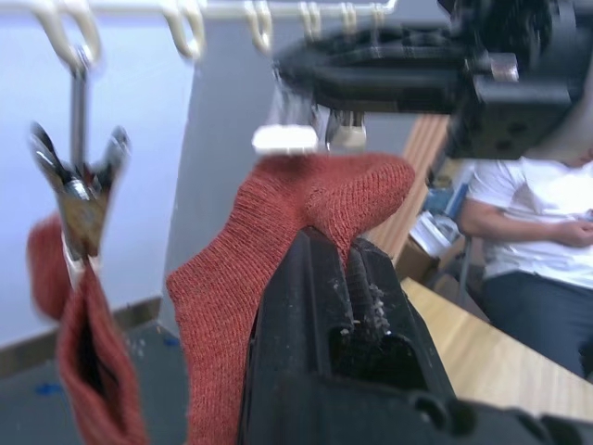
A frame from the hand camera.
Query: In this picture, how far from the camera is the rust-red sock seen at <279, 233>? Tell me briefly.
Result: Roughly 11.1 centimeters from the viewpoint.
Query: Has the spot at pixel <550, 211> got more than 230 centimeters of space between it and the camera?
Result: No
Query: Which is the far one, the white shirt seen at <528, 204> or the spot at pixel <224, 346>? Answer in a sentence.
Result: The white shirt seen at <528, 204>, it's more distant.
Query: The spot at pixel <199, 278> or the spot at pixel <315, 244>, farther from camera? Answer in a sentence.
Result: The spot at pixel <199, 278> lies farther out.
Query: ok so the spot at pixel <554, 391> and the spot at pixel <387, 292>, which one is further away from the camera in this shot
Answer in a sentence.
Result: That's the spot at pixel <554, 391>.
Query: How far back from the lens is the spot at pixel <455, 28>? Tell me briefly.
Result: About 13.3 centimeters from the camera.
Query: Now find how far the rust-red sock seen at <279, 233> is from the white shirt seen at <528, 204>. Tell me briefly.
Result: Roughly 101.3 centimeters in a straight line.
